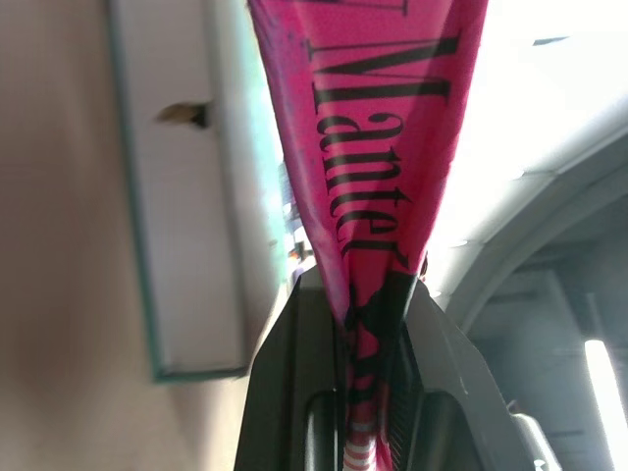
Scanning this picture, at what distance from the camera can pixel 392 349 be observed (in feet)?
0.21

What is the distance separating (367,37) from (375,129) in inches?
0.53

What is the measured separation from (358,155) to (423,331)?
3.1cm

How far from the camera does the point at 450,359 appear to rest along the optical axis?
0.06 m

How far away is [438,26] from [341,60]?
0.049 feet

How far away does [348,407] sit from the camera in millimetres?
67

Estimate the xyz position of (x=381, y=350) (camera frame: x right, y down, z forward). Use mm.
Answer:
(11, 19, 65)

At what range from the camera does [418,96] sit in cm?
5.9

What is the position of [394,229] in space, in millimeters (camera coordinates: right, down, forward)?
(13, -1, 61)

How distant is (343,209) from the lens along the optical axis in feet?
0.20

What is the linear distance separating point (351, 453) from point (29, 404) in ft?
0.20

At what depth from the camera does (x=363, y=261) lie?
0.204ft

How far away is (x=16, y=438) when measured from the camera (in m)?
0.07

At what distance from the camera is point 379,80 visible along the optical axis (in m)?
0.06

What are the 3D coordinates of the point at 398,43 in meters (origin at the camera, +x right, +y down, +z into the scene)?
(0.013, -0.029, 0.058)

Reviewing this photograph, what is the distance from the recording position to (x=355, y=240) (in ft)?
0.20
